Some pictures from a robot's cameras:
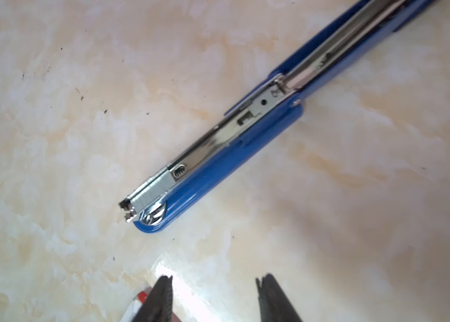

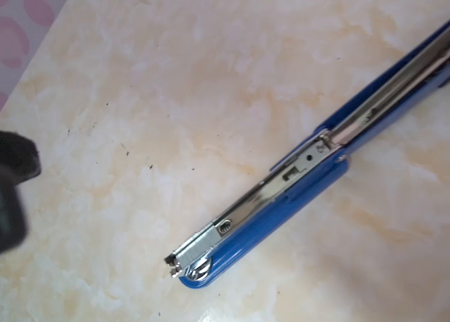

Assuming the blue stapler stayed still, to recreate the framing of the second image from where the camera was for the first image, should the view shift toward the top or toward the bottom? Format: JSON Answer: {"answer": "toward the top"}
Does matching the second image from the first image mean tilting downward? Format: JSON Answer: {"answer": "no"}
